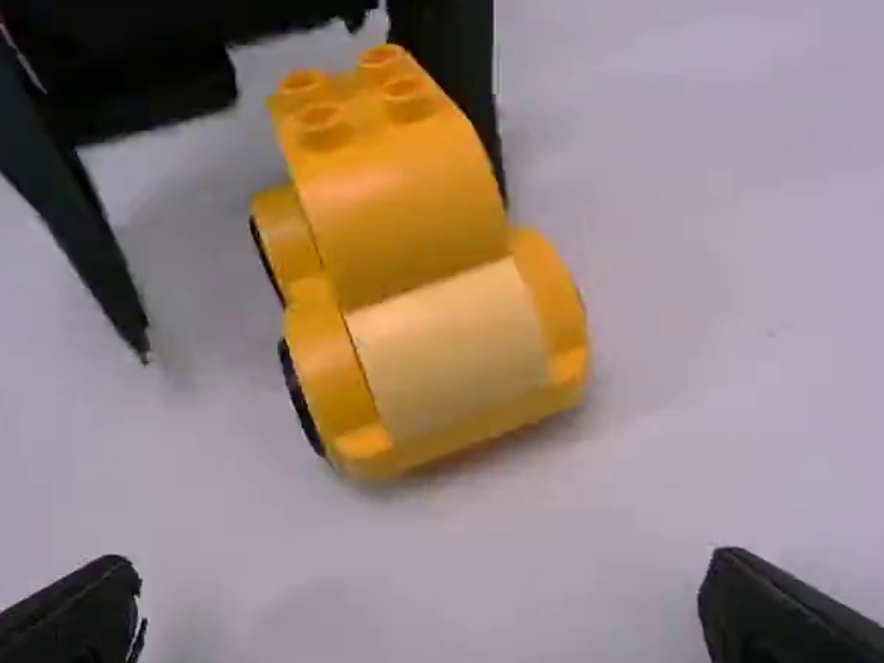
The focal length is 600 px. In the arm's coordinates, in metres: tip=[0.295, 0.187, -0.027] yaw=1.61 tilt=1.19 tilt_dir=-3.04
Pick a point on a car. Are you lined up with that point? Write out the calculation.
Car: at (404, 225)
Going straight down, the gripper lands at: (439, 623)
Gap right in the picture ~ 0.003 m
Gap up in the picture ~ 0.050 m
Picture right, in the arm's axes = (cos(yaw), sin(yaw)) = (cos(1.61), sin(1.61)) = (-0.039, 0.999)
Picture up, in the arm's axes = (-sin(yaw), cos(yaw)) = (-0.999, -0.039)
Move = gap right * picture right + gap up * picture up = 0.003 * (-0.039, 0.999) + 0.050 * (-0.999, -0.039) = (-0.050, 0.001) m
Target = tip + move = (0.295, 0.187) + (-0.050, 0.001) = (0.245, 0.188) m
Distance to move = sqrt((-0.050)**2 + 0.001**2) = 0.050 m
Lined up (within 0.02 m)? 0.050 >= 0.02, so no
